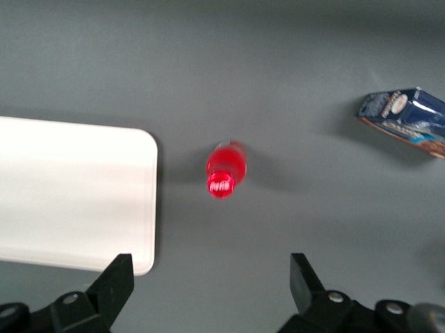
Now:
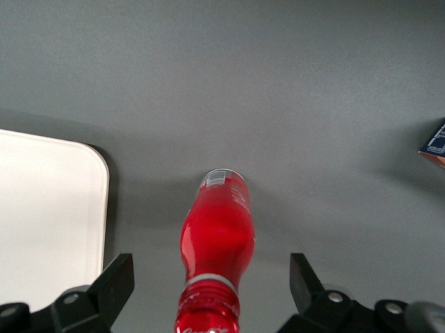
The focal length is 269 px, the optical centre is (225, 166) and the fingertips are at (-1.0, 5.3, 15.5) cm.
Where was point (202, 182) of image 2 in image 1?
[216, 148]
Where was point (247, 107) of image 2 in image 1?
[240, 98]
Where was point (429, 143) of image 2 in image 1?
[359, 110]
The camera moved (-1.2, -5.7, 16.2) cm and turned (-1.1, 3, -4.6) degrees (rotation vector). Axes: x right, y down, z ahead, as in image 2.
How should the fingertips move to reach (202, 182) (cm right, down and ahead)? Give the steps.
In image 1: (216, 148)
Lens distortion: small
Corrected for the turn = (216, 148) rotated by (1.1, -3, 4.6) degrees = (204, 142)
Parallax in y = 142 - 182 = -40 px
Pixels from centre = 142 - 166 = -24 px
Depth = (focal length * move down - pixels from centre * move ahead) / parallax = (269 * (-5.7) - (-24) * 16.2) / (-40) = (-1533.3 - (-388.8)) / (-40) = -1144.5 / (-40) = 28.6 cm
Right of the camera = (x - centre x) * depth / focal length = (202 - 225) * 28.6 / 269 = -2.4 cm
Down from the camera = (y - centre y) * depth / focal length = (182 - 166) * 28.6 / 269 = 1.7 cm
From the fingertips = (right, down, depth) - fingertips = (-2.4, 1.7, 28.6) - (-1.0, 5.3, 15.5) = (-1.4, -3.6, 13.1) cm
If I closed now, would that point be between the fingertips? no
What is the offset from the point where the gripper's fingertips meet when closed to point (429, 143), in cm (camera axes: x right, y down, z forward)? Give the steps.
In image 1: (359, 110)
Lens distortion: small
Corrected for the turn = (359, 110) rotated by (1.1, -3, 4.6) degrees = (346, 116)
Parallax in x = 346 - 429 = -83 px
Pixels from centre = 346 - 225 = 121 px
Depth = (focal length * move right - pixels from centre * move ahead) / parallax = (269 * (-1.2) - 121 * 16.2) / (-83) = (-322.8 - 1960.2) / (-83) = -2283 / (-83) = 27.5 cm
Right of the camera: about 21.1 cm
Down from the camera: about -2.5 cm
From the fingertips = (right, down, depth) - fingertips = (21.1, -2.5, 27.5) - (-1.0, 5.3, 15.5) = (22.1, -7.8, 12.0) cm
If I closed now, would that point be between the fingertips? no
